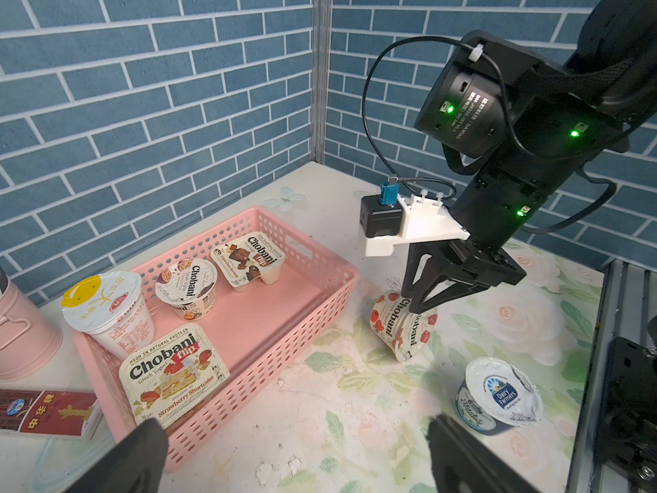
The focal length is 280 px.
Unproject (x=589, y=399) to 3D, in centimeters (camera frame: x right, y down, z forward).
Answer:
(33.7, 18.7, 39.1)

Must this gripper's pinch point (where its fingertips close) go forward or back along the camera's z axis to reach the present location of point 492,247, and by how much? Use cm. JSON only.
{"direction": "forward", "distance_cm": 18.4}

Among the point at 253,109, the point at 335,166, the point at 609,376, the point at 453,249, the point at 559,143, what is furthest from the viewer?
the point at 335,166

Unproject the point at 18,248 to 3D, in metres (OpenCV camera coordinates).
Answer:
(-0.506, 0.001, 0.390)

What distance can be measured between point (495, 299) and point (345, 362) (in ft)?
0.957

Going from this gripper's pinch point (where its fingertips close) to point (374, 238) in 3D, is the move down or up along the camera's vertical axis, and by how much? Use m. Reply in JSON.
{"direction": "up", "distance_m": 0.061}

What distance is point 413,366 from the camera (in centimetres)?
39.9

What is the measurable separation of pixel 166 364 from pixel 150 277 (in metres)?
0.145

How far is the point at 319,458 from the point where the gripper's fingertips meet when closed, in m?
0.274

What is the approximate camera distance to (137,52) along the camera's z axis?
43.2 cm

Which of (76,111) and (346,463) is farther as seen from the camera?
(76,111)

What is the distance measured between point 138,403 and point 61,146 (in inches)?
15.41

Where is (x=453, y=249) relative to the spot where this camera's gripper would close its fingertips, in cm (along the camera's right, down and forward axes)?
(12.8, -5.2, 18.8)

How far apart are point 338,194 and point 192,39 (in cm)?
42.6

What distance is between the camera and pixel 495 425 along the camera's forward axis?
0.310m

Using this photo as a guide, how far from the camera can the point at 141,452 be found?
0.222 ft

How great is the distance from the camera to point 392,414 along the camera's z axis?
348mm

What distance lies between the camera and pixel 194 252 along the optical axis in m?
0.448

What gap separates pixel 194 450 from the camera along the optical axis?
0.931ft

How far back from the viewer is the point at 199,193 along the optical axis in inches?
24.37

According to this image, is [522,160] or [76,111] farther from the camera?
[76,111]

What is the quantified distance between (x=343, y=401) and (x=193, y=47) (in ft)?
1.999

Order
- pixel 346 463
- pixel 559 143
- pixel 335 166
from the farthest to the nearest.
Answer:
pixel 335 166 > pixel 346 463 > pixel 559 143

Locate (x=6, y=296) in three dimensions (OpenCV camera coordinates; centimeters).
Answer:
(-40.5, 5.6, 29.6)

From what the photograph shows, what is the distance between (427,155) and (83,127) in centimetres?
69.9

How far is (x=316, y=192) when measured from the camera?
29.05 inches

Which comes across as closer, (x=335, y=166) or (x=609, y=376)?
(x=609, y=376)
